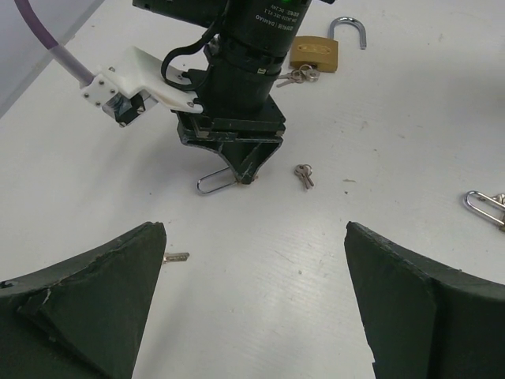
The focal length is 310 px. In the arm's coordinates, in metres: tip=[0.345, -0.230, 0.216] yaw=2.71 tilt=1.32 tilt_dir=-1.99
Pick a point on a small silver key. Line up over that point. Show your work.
Small silver key: pixel (304, 170)
Where the gripper would land: (261, 289)
Offset right in the image ~ 0.052 m
Offset up in the image ~ 0.138 m
Image right, in the arm's axes = (cos(yaw), sin(yaw)) = (cos(2.71), sin(2.71)) = (-0.908, 0.418)
Image up, in the arm's axes = (-sin(yaw), cos(yaw)) = (-0.418, -0.908)
Move = offset right * image right + offset up * image up = 0.052 * (-0.908, 0.418) + 0.138 * (-0.418, -0.908) = (-0.105, -0.104) m
Goal = tip + move = (0.345, -0.230) + (-0.105, -0.104) = (0.240, -0.334) m
Distance to move = sqrt((-0.105)**2 + (-0.104)**2) = 0.148 m
Lined up before the move (within 0.02 m)? 0.148 >= 0.02, so no
